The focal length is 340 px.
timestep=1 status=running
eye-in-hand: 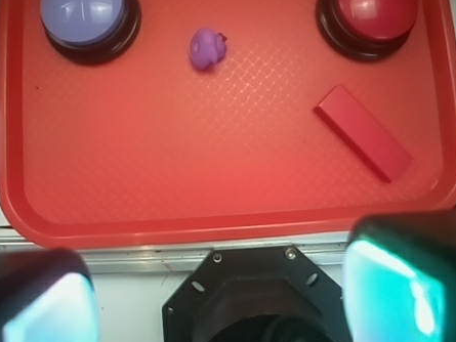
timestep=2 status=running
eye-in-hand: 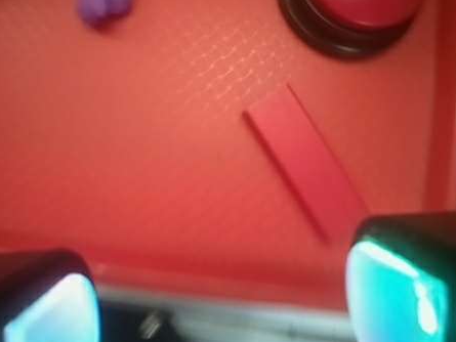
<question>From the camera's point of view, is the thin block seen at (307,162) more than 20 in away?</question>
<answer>No.</answer>
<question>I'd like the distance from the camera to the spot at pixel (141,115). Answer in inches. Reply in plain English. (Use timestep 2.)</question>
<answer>7.7 in from the camera.</answer>
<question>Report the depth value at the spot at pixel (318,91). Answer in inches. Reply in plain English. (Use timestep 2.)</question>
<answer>That's 7.9 in.</answer>
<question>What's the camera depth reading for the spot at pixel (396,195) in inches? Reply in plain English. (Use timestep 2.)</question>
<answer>The depth is 8.0 in.</answer>
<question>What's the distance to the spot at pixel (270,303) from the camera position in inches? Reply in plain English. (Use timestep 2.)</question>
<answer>7.4 in from the camera.</answer>
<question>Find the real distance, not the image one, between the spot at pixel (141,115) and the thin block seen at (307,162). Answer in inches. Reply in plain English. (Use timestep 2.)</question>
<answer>approx 3.9 in</answer>
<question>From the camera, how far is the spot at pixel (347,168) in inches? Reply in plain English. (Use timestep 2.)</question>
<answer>Roughly 8.0 in from the viewpoint.</answer>
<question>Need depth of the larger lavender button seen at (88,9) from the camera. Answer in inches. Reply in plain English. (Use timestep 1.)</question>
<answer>It's 9.8 in away.</answer>
